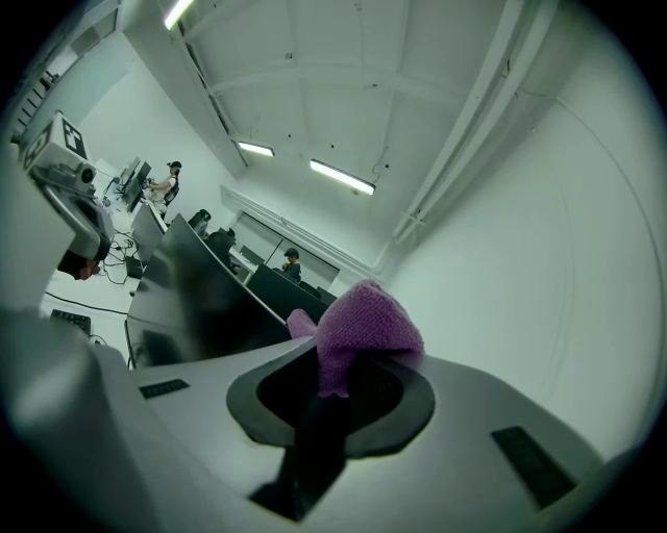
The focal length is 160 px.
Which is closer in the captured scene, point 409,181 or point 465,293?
point 465,293

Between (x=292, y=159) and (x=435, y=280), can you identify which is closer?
(x=435, y=280)

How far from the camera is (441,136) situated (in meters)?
1.411

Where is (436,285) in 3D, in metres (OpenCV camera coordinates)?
(0.972, 0.238, 1.329)

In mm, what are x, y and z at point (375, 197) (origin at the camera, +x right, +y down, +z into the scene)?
(892, -1354, 3153)

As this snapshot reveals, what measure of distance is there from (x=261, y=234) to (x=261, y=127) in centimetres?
284.3

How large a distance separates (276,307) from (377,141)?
8.677ft

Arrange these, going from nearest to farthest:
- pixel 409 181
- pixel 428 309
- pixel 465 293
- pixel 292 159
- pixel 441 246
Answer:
pixel 465 293, pixel 428 309, pixel 441 246, pixel 409 181, pixel 292 159

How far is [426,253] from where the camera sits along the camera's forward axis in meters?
2.057

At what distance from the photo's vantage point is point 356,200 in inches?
139.52

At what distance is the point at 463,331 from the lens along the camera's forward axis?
686 mm

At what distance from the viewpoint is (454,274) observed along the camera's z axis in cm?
109.8

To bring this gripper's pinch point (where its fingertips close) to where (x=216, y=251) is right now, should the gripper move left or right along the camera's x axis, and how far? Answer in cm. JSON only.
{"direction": "left", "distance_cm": 114.8}

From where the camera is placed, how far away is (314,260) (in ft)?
12.894

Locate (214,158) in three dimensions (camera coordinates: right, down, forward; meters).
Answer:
(-3.467, -2.964, 3.415)

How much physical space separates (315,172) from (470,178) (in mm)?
3126

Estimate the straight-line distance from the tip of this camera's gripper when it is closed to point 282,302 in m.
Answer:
0.505

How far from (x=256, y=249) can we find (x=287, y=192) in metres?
1.826

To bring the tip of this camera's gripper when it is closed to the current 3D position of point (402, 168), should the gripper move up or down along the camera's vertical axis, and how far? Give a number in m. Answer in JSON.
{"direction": "up", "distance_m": 1.551}

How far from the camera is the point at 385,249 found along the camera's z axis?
303.0 centimetres

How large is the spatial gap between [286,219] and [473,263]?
3.447 metres

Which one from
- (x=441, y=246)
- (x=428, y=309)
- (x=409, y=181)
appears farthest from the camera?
(x=409, y=181)

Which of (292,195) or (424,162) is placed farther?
(292,195)

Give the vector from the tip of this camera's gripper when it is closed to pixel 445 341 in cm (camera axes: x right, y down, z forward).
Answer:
(68.7, 44.3, 66.8)

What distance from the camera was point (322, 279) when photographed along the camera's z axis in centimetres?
378.1

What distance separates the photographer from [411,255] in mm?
2873

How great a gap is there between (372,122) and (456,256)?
2.096m
